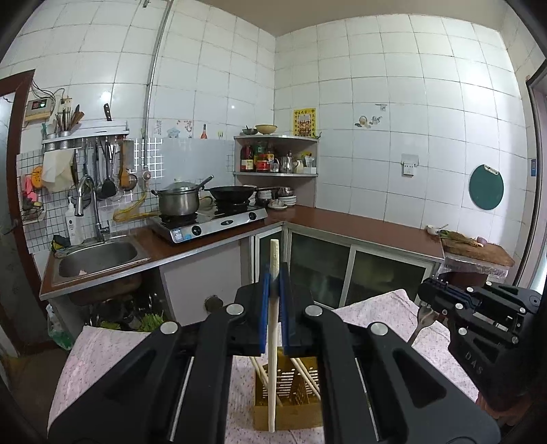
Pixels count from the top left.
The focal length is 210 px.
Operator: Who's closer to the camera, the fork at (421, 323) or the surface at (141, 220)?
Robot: Should be the fork at (421, 323).
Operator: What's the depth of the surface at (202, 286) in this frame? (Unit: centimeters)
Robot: About 112.0 centimeters.
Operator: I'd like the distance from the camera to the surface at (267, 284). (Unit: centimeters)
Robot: About 10.1 centimeters.
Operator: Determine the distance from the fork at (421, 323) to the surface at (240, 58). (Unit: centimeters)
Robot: Close to 219.3 centimeters.
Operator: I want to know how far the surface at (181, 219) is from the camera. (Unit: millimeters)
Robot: About 1105 millimeters.
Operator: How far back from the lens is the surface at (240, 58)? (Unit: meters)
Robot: 1.568 meters from the camera.
